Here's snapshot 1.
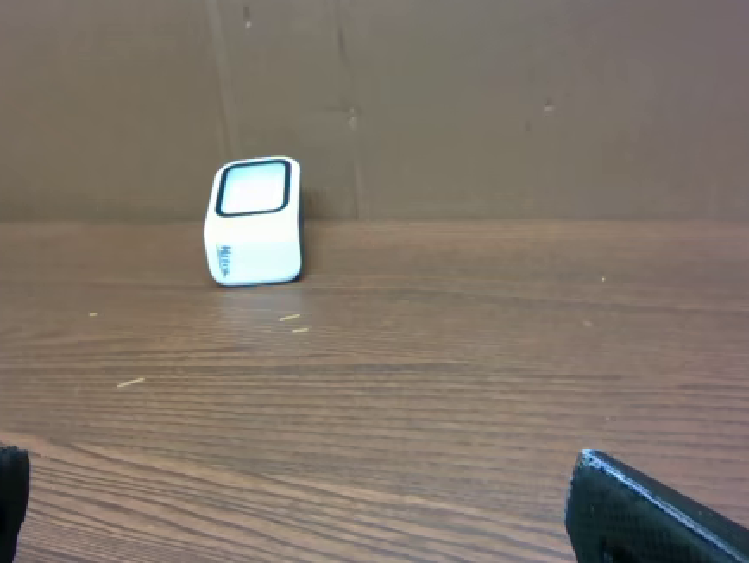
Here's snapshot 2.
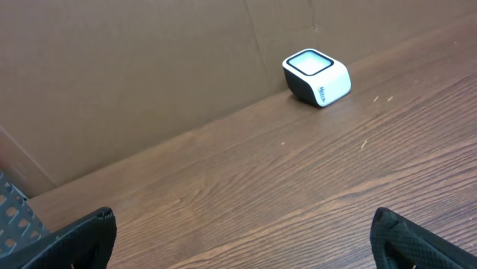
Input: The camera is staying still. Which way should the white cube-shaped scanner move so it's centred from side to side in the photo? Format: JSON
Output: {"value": "left"}
